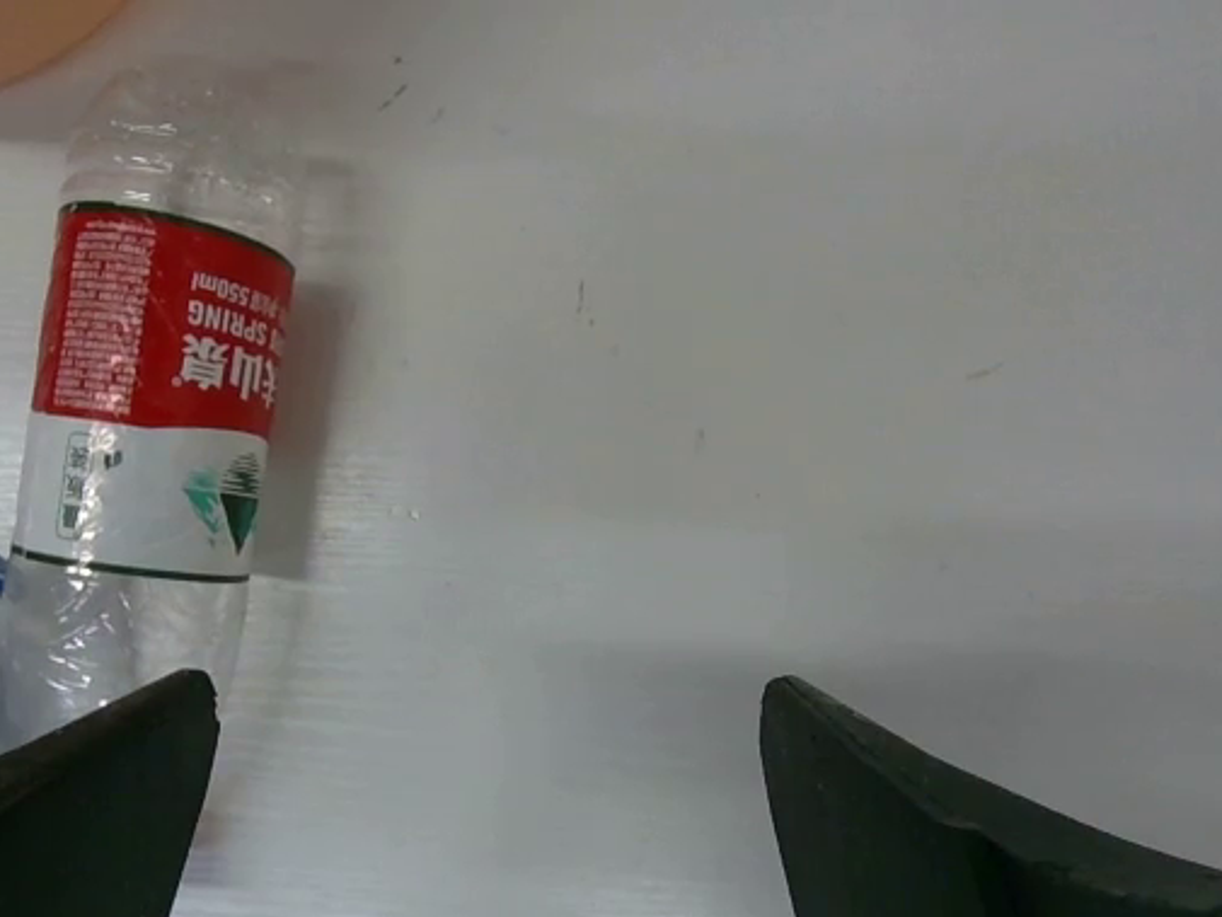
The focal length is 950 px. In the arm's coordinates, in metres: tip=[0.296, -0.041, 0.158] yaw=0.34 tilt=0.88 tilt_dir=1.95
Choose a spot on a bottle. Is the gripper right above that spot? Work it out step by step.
Bottle: at (177, 223)
Spot straight below the gripper: (525, 637)
Gap right in the image: about -0.083 m
Gap up in the image: about 0.107 m
Image right, in the arm's axes = (cos(yaw), sin(yaw)) = (cos(0.34), sin(0.34)) = (0.943, 0.333)
Image up, in the arm's axes = (-sin(yaw), cos(yaw)) = (-0.333, 0.943)
Move = gap right * image right + gap up * image up = -0.083 * (0.943, 0.333) + 0.107 * (-0.333, 0.943) = (-0.114, 0.073) m
Goal = tip + move = (0.296, -0.041) + (-0.114, 0.073) = (0.182, 0.032) m
Distance to move = sqrt((-0.114)^2 + 0.073^2) = 0.135 m
Lined up (within 0.02 m)? 0.135 >= 0.02, so no
